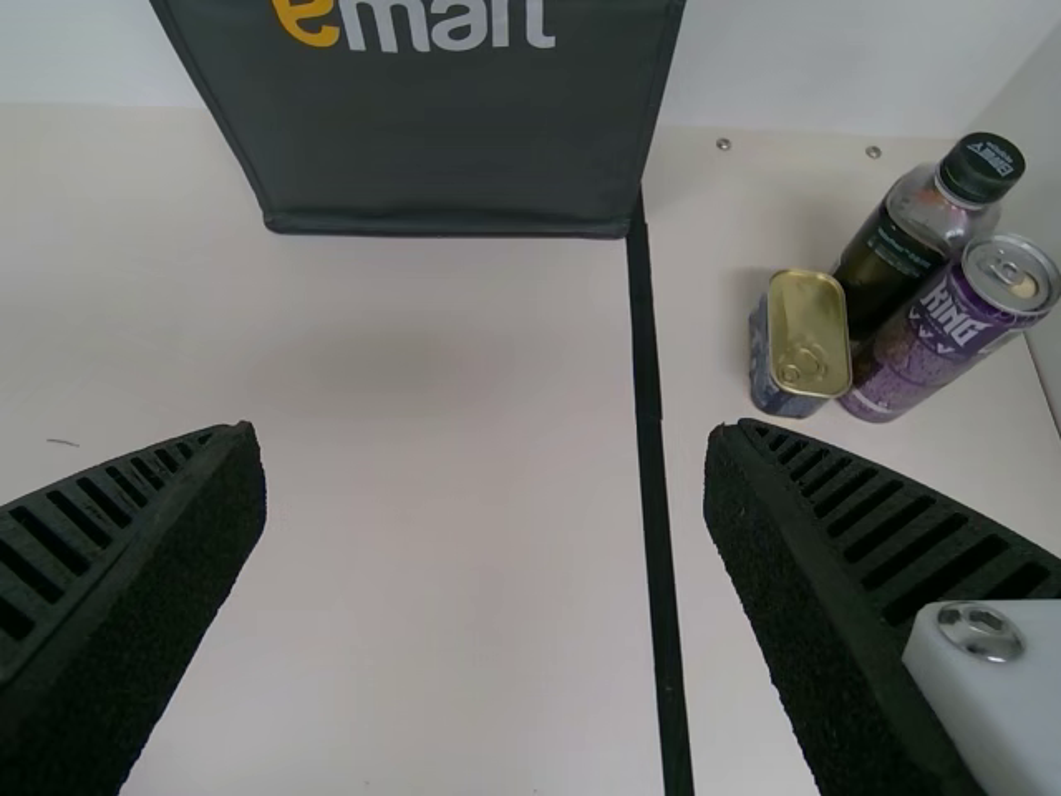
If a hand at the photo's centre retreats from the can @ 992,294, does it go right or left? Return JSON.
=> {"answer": "left"}
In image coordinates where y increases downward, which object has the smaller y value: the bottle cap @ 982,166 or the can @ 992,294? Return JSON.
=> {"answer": "the bottle cap"}
